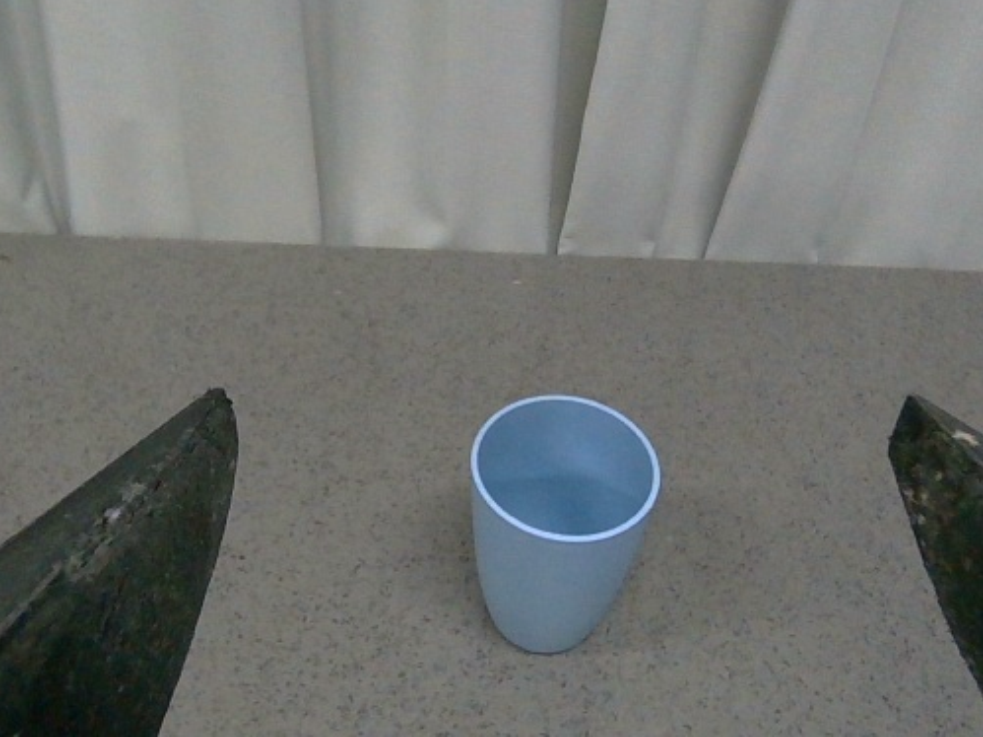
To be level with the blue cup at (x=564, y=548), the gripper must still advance 12.9 cm.
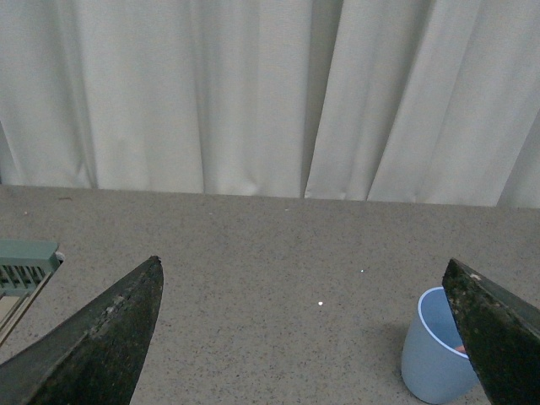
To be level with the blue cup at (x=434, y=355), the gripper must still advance 11.6 cm.
